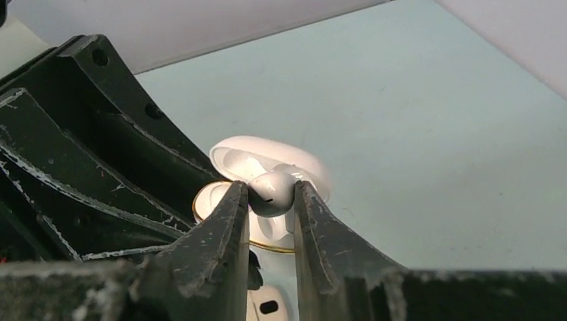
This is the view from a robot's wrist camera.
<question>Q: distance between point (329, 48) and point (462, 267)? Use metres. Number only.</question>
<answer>0.416</answer>
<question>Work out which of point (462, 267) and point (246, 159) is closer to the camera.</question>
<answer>point (246, 159)</answer>
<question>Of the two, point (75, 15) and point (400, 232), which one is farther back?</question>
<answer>point (75, 15)</answer>
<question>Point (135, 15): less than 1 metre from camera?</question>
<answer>yes</answer>
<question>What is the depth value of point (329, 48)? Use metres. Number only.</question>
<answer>0.734</answer>
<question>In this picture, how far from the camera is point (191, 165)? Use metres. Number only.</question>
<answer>0.189</answer>
